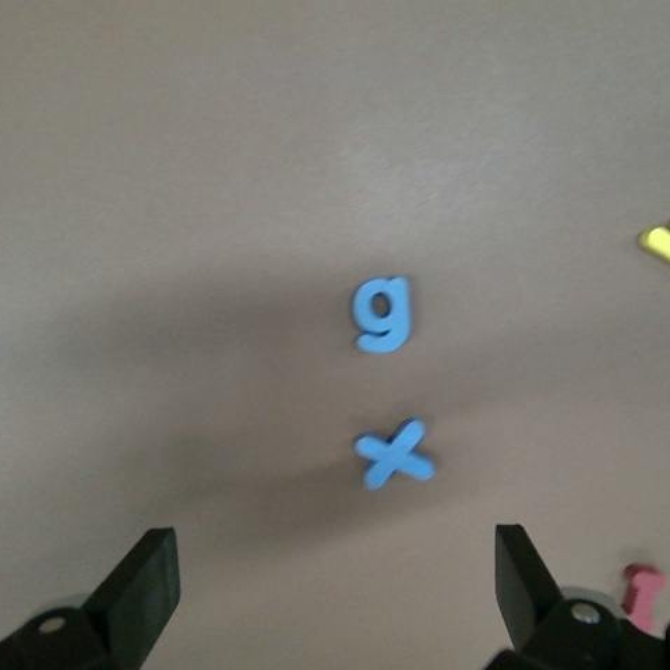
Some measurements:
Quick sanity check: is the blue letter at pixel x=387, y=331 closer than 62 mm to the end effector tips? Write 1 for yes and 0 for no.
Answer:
0
